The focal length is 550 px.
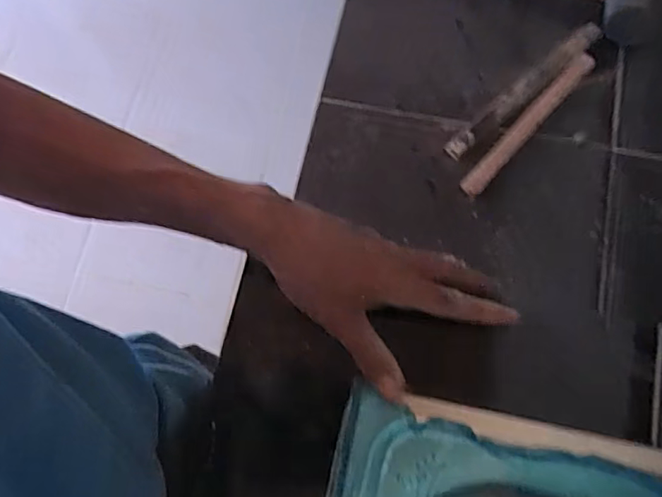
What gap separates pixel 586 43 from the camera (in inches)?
22.62

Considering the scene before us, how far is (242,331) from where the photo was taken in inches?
15.45

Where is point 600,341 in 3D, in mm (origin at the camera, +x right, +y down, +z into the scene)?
(236, 81, 482)

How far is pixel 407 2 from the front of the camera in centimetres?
62.1

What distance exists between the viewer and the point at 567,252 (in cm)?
51.2

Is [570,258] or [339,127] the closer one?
[570,258]

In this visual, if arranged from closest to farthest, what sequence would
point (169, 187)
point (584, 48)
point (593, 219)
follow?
point (169, 187) → point (593, 219) → point (584, 48)

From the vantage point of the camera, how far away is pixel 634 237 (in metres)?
0.520

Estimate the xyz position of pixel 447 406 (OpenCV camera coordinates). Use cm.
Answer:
(7.9, 10.8, 37.4)

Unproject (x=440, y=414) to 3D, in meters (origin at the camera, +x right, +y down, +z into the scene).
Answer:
(0.074, 0.112, 0.373)

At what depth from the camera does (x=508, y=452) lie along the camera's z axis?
1.208 feet

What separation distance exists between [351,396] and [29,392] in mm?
198

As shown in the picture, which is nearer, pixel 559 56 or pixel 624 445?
pixel 624 445

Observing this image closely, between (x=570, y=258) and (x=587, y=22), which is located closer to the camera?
(x=570, y=258)

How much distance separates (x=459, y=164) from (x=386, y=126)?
0.085 m

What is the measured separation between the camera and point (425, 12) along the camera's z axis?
0.619m

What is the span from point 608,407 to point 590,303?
0.090m

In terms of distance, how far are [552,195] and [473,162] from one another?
0.271ft

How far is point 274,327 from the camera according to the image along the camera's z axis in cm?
39.0

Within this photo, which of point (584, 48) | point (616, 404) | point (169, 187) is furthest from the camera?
point (584, 48)

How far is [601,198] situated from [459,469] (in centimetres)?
30.7

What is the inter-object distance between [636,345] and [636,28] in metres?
0.314

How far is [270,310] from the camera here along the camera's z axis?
0.388 meters
